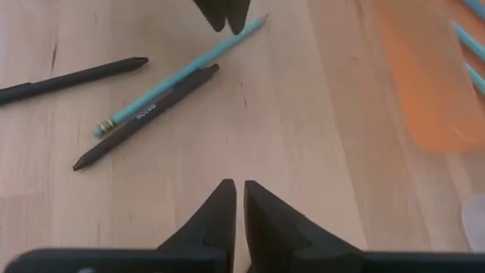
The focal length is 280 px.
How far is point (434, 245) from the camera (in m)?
0.21
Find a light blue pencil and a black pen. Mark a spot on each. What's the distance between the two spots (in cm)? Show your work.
Light blue pencil: at (207, 57), depth ≈ 24.8 cm
Black pen: at (8, 94), depth ≈ 23.1 cm
Gap in the image plane ≈ 17.1 cm
Depth gap = 24.8 - 23.1 = 1.7 cm
Straight-line distance = √(gap in the image plane² + depth gap²) = √(17.1² + 1.7²) = 17.2 cm
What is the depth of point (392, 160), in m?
0.23
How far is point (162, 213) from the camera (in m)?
0.21
